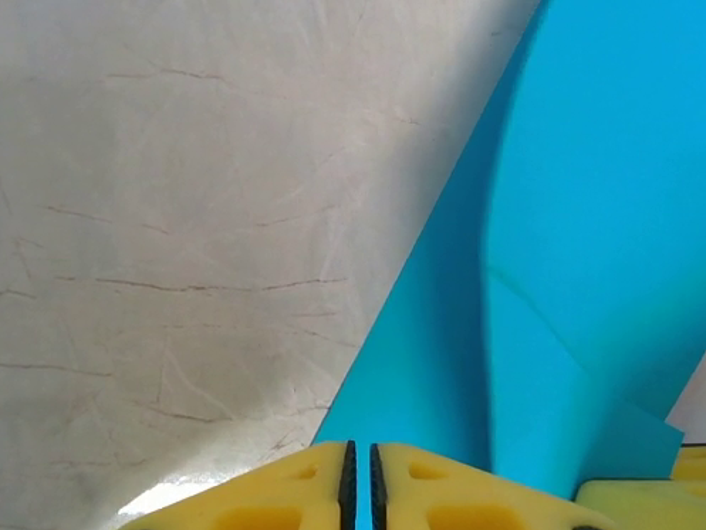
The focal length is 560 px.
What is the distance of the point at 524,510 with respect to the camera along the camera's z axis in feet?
0.216

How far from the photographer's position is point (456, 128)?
0.383 feet

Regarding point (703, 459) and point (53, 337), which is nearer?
point (53, 337)

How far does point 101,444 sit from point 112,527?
0.61 inches

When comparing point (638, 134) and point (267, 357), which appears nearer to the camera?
point (267, 357)

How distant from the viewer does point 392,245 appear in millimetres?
113

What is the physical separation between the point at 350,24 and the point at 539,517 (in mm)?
84

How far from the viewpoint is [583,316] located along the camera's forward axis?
0.140m

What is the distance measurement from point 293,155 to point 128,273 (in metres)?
0.034

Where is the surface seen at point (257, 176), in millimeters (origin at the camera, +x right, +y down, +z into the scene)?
(-16, -15, 96)

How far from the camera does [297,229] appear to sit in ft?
0.335

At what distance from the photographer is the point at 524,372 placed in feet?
0.430

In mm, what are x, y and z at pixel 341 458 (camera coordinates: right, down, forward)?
(-2, 28, 81)

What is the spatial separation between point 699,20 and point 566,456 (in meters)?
0.122

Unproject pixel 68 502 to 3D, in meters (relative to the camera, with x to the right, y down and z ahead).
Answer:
(-0.046, 0.038, 0.090)

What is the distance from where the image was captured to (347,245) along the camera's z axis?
108mm

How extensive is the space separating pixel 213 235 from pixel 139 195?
1.3 centimetres

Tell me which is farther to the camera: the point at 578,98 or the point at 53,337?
the point at 578,98

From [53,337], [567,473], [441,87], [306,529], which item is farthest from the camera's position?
[567,473]

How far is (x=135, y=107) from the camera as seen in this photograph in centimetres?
8.5

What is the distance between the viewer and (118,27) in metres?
0.082

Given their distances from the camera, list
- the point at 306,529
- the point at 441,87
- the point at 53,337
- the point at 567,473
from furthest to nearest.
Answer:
the point at 567,473 → the point at 441,87 → the point at 53,337 → the point at 306,529

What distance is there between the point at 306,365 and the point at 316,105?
1.92 inches
